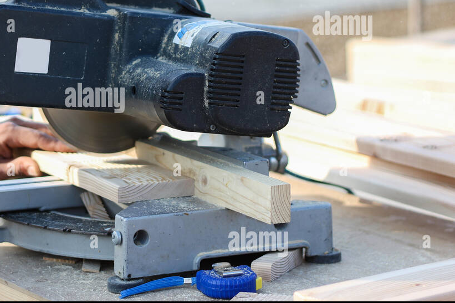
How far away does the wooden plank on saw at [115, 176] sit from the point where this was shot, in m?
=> 1.40 m
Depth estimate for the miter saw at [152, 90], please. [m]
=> 1.32 m
